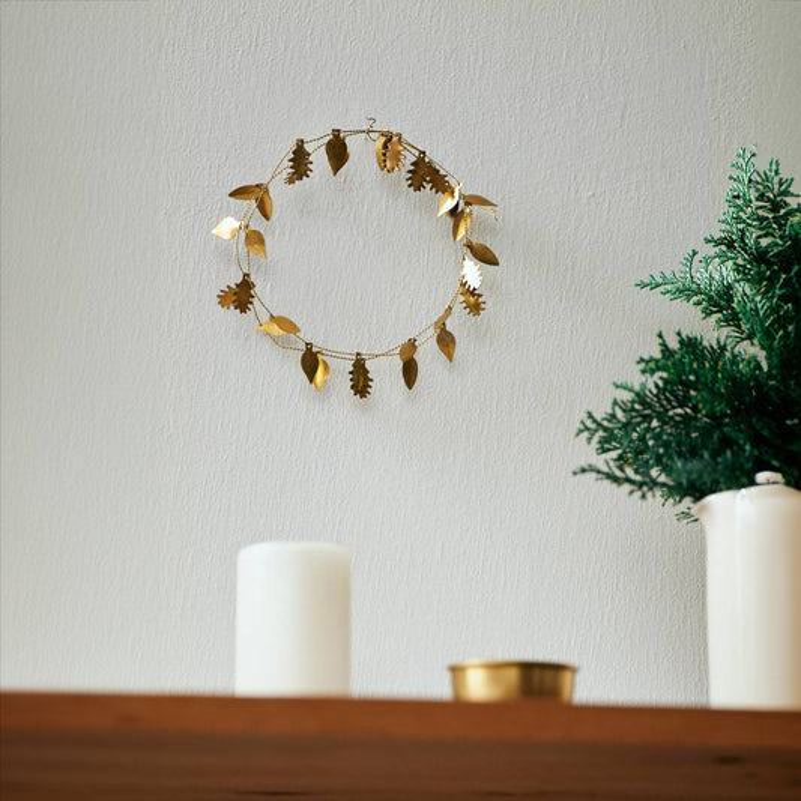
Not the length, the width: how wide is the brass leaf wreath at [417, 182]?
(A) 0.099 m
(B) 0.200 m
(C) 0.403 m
B
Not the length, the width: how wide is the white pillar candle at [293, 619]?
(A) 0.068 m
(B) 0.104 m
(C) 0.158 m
A
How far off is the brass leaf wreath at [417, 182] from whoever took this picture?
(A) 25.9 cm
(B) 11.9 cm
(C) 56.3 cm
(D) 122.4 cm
D
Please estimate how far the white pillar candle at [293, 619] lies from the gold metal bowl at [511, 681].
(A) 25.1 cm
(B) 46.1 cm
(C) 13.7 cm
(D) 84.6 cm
C
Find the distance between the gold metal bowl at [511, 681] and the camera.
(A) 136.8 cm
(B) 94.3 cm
B
